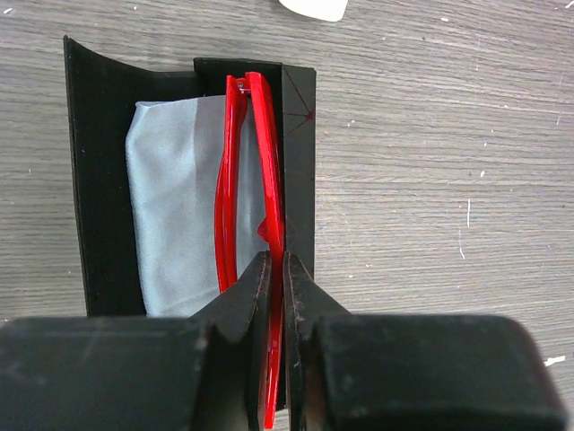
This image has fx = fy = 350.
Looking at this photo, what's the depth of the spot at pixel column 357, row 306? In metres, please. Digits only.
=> 0.210
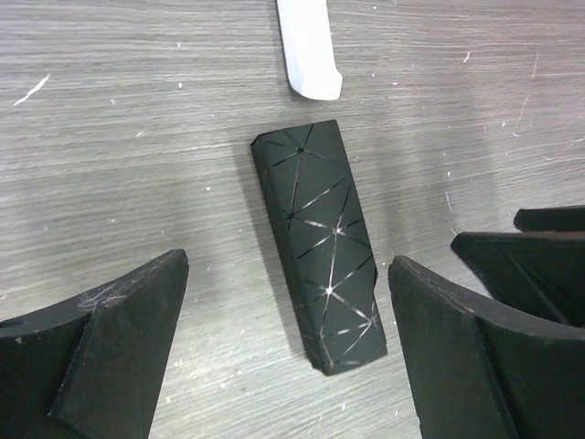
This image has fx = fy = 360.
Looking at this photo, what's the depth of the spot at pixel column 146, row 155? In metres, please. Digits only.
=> 0.225
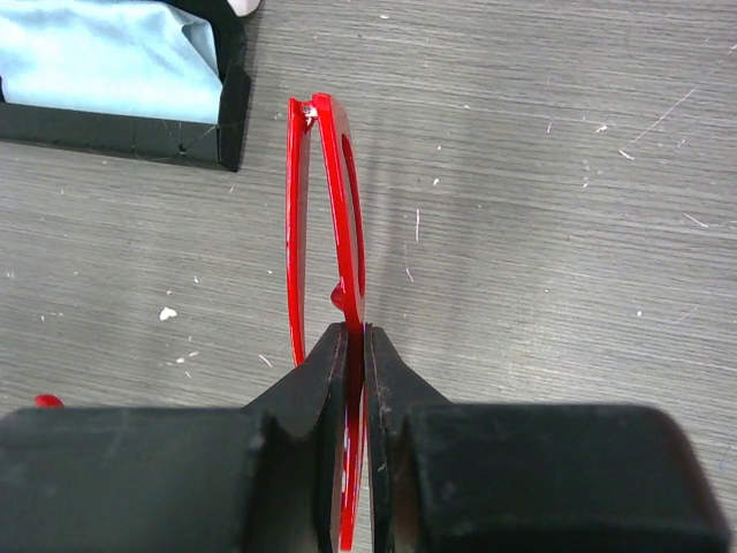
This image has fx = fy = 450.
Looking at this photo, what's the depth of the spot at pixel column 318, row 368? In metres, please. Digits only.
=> 0.104
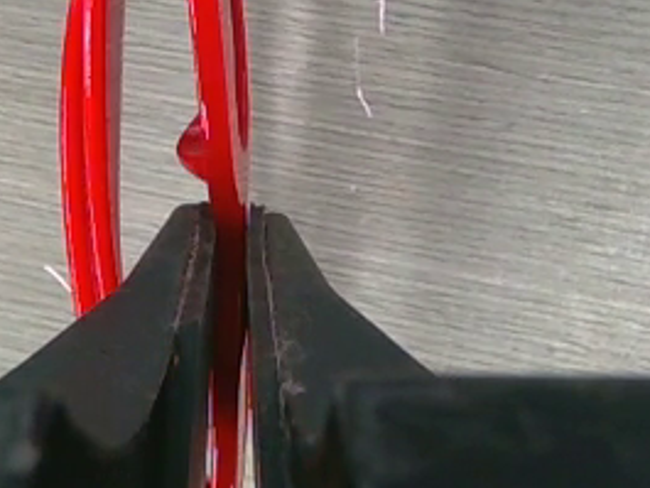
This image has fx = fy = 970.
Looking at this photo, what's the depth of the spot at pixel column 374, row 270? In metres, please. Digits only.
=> 0.253
